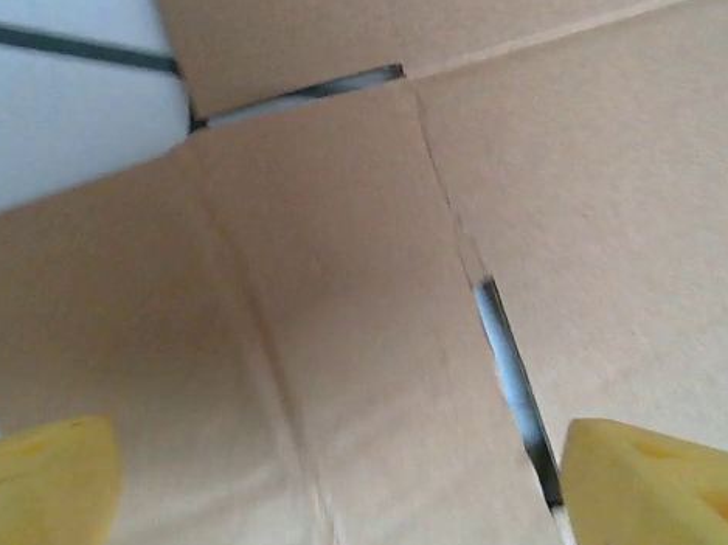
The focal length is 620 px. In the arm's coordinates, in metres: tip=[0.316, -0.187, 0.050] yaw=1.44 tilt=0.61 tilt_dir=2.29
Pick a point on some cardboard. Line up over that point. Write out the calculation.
Cardboard: pixel (604, 17)
Spot straight below the gripper: (258, 381)
Offset right in the image ~ 0.096 m
Offset up in the image ~ 0.089 m
Image right, in the arm's axes = (cos(yaw), sin(yaw)) = (cos(1.44), sin(1.44)) = (0.130, 0.991)
Image up, in the arm's axes = (-sin(yaw), cos(yaw)) = (-0.991, 0.130)
Move = offset right * image right + offset up * image up = 0.096 * (0.130, 0.991) + 0.089 * (-0.991, 0.130) = (-0.076, 0.107) m
Goal = tip + move = (0.316, -0.187) + (-0.076, 0.107) = (0.240, -0.080) m
Length of the move = sqrt((-0.076)**2 + 0.107**2) = 0.131 m
Lined up before the move (within 0.02 m)? 0.131 >= 0.02, so no
